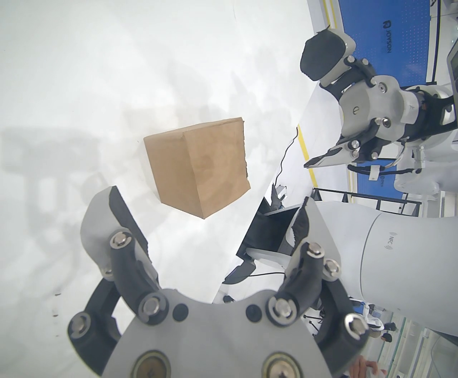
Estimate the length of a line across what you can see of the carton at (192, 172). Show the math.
Actual size ≈ 11.6 cm
Endpoints: (147, 180), (246, 164)
Size in pixels = √((246 − 147)² + (180 − 164)²) = 100 px
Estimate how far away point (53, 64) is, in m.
0.124
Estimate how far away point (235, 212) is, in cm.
33.1
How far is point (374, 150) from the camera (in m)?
0.175
